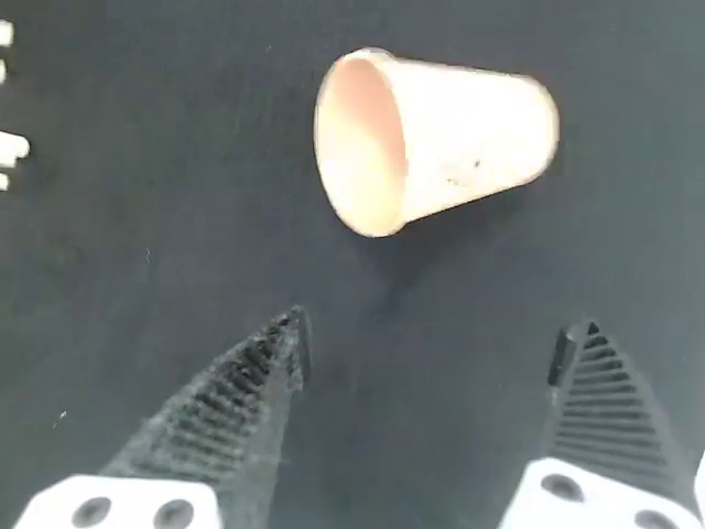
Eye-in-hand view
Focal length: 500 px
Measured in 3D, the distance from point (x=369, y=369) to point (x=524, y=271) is 10cm.
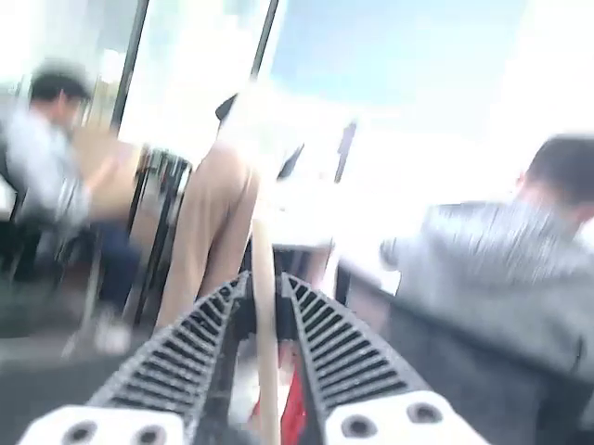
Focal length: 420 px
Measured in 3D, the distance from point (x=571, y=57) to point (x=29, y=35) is 270cm.
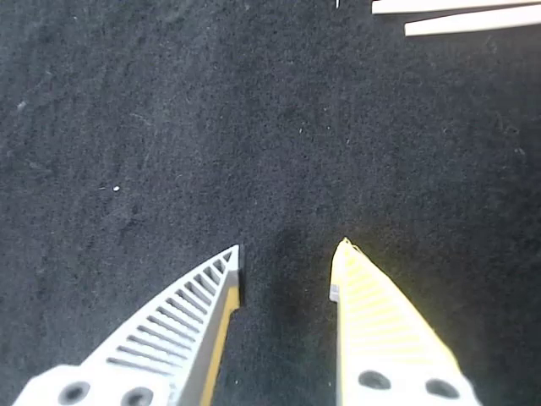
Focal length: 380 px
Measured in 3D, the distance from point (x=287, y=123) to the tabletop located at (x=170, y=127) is 5cm.
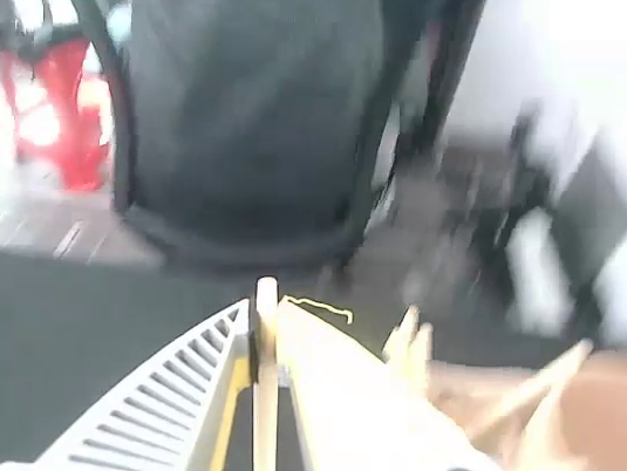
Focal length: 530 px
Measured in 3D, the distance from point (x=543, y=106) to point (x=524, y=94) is 9cm.
